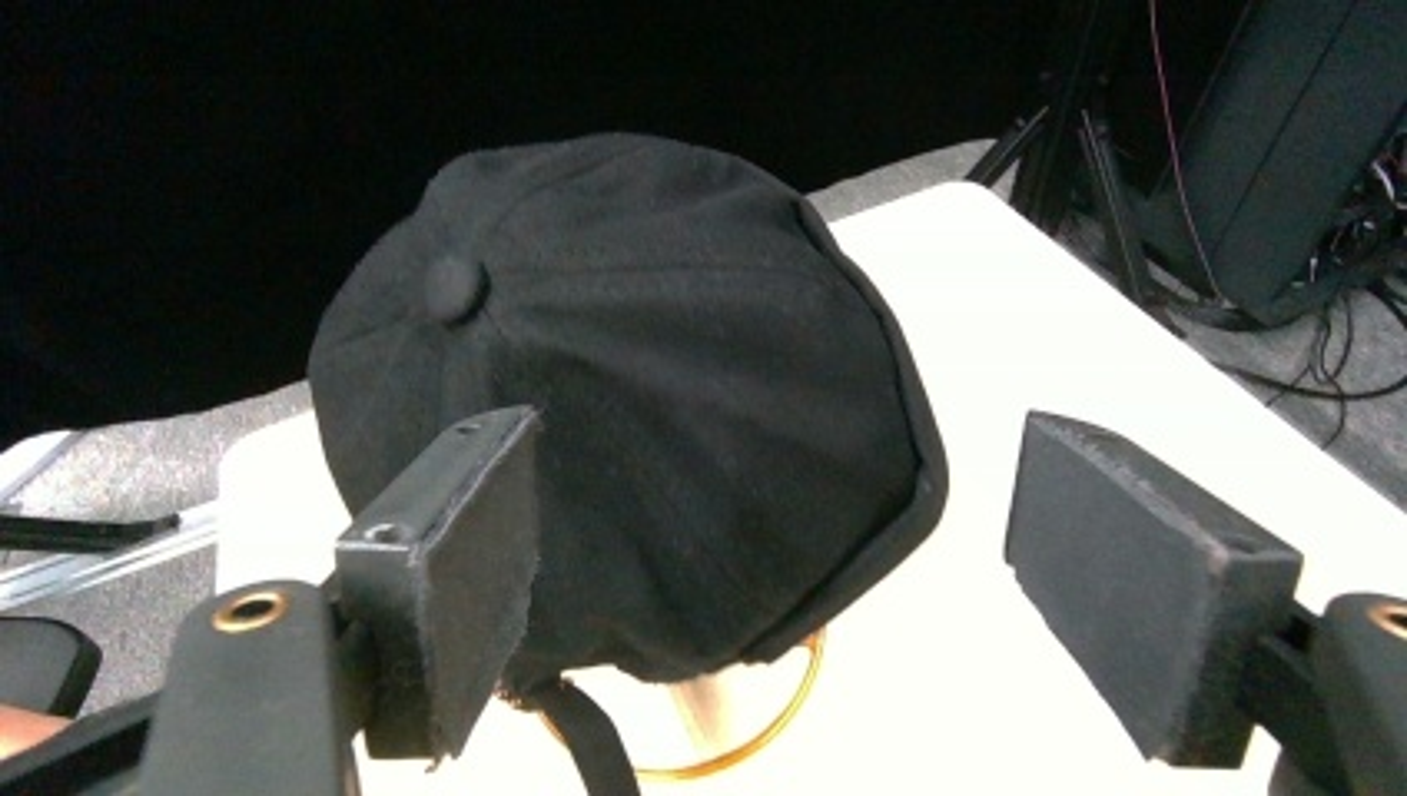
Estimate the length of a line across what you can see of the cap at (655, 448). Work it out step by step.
Actual size ≈ 16.0 cm
Edges: (435, 180), (805, 631)
Apparent size = √((805 − 435)² + (631 − 180)²) = 583 px
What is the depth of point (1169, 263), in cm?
127.2
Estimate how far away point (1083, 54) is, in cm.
115.1
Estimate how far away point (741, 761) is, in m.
0.327
